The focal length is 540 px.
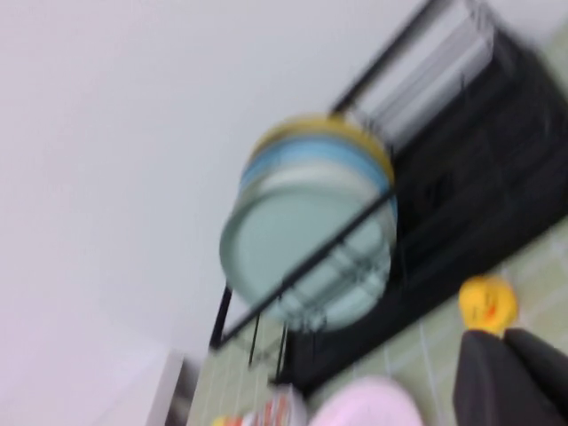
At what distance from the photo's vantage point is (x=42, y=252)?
2.969 feet

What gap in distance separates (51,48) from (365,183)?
0.435 m

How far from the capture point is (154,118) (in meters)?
0.730

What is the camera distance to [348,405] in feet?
1.773

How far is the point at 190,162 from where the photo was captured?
2.528 feet

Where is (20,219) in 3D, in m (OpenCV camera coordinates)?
(-0.414, -0.008, 0.860)

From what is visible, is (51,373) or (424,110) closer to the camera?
(424,110)

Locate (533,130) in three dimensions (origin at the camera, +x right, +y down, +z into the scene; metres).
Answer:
(0.243, -0.092, 0.524)

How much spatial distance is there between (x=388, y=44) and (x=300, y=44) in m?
0.105

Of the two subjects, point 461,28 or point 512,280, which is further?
point 461,28

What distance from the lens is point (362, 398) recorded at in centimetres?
53.2

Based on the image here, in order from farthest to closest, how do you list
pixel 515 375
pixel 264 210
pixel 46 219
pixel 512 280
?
pixel 46 219 → pixel 264 210 → pixel 512 280 → pixel 515 375

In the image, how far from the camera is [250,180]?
22.28 inches

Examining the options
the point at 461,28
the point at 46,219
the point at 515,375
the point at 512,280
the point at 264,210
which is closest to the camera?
the point at 515,375

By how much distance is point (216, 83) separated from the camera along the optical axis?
0.692 meters

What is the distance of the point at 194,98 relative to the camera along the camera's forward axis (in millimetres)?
707

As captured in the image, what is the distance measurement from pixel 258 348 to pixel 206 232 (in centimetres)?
19.9

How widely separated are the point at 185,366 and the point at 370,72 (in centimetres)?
68.3

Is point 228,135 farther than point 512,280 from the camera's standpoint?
Yes

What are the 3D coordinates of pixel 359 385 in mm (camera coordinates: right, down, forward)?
(78, 162, 544)

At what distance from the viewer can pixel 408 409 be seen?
479 millimetres

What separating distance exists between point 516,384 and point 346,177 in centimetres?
44.7

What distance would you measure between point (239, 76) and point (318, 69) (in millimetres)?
100
